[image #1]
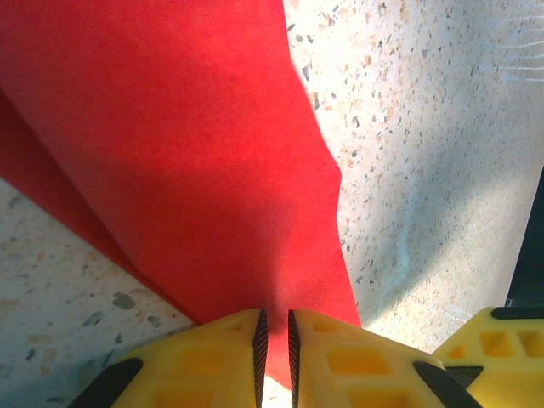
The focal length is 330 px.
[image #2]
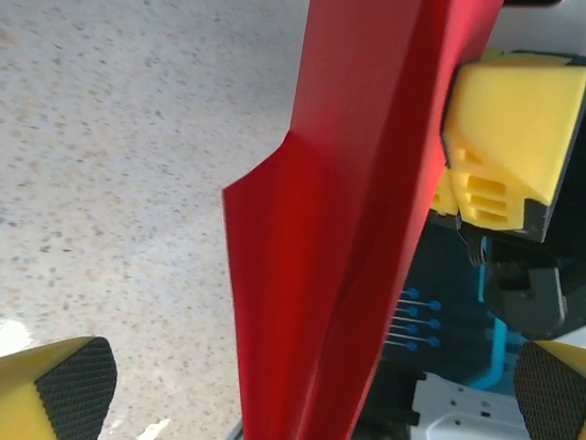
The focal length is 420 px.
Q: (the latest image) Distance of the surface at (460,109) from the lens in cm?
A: 9.0
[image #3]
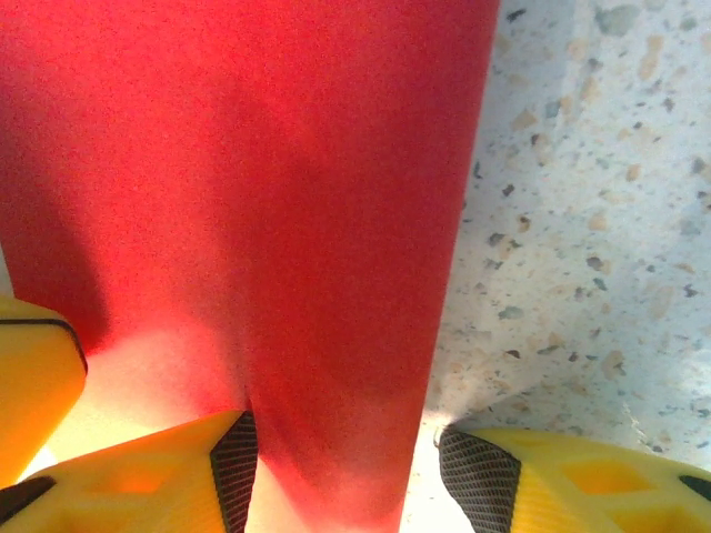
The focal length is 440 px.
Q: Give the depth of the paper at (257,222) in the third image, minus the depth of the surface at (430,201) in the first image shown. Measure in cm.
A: -10.2
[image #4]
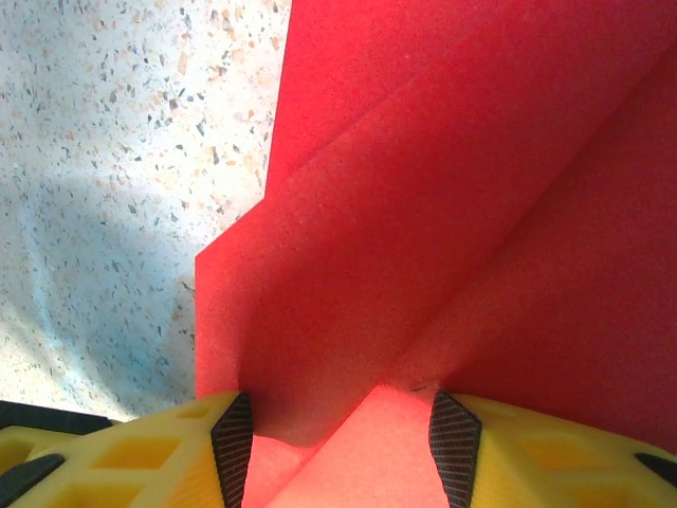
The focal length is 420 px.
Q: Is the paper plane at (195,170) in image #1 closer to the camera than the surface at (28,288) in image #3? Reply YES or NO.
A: YES.
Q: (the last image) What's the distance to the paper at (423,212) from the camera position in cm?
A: 7.8
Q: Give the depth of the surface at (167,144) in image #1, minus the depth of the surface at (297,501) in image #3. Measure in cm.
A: -3.8
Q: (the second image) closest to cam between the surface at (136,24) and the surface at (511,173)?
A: surface at (511,173)
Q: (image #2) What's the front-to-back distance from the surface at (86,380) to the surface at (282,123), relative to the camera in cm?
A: 34.7
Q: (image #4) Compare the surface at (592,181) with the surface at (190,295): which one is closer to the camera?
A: surface at (592,181)
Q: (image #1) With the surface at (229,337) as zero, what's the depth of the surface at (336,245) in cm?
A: 3.8
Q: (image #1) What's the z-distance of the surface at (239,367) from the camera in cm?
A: 6.1
